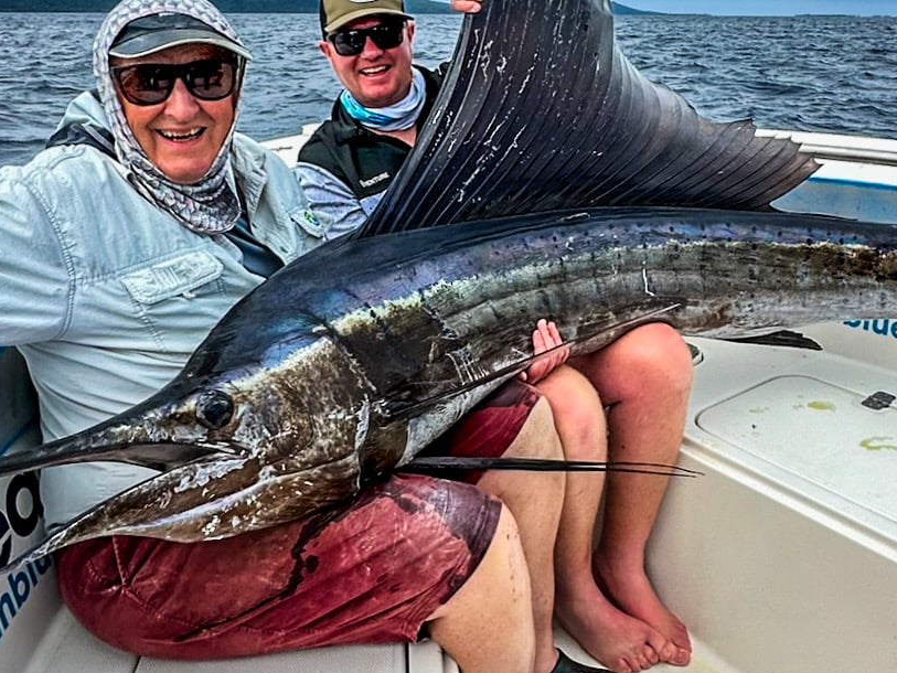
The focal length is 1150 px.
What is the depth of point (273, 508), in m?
1.309
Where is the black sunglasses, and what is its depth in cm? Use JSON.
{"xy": [169, 73], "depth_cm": 144.1}
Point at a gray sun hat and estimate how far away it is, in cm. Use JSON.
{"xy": [169, 25], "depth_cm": 145.5}
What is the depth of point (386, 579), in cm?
133.4
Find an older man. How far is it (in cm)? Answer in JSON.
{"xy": [125, 334], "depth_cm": 140.9}
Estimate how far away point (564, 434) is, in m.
1.564
